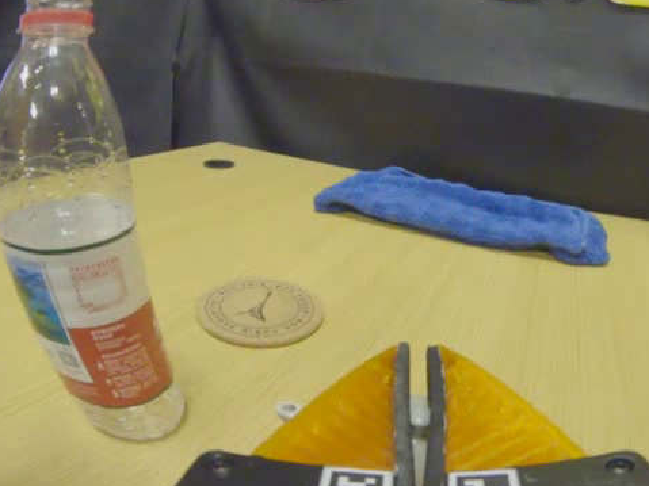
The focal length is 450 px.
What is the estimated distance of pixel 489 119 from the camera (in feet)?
1.908

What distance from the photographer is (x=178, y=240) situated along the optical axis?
1.427 feet

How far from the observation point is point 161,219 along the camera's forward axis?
0.484 meters

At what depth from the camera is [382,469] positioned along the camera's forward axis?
0.278 ft

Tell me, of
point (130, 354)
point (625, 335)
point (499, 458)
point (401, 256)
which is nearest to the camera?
point (499, 458)

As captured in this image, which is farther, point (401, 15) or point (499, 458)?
point (401, 15)

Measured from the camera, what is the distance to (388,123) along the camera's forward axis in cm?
68.4

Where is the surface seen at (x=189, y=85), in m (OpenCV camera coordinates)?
(-0.351, -0.412, 0.960)

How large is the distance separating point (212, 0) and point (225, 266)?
0.819 meters

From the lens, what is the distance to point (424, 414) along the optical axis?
10.9 centimetres

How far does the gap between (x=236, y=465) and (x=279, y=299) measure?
247mm

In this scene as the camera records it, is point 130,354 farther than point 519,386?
No

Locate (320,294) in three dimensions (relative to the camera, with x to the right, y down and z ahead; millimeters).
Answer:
(-4, 48, 350)

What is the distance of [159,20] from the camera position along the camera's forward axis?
89.4 centimetres

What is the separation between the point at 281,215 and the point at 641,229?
488 millimetres

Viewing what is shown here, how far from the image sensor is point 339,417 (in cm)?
11.0

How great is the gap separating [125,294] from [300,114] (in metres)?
0.698

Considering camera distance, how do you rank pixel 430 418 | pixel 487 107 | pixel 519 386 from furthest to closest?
1. pixel 487 107
2. pixel 519 386
3. pixel 430 418

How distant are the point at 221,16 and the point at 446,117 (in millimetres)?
611

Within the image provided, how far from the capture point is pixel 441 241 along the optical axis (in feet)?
1.516

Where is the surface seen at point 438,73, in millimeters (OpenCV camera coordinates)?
(172, -298, 606)

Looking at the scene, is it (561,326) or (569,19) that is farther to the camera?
(569,19)

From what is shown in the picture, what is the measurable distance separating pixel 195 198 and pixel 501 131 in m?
0.455
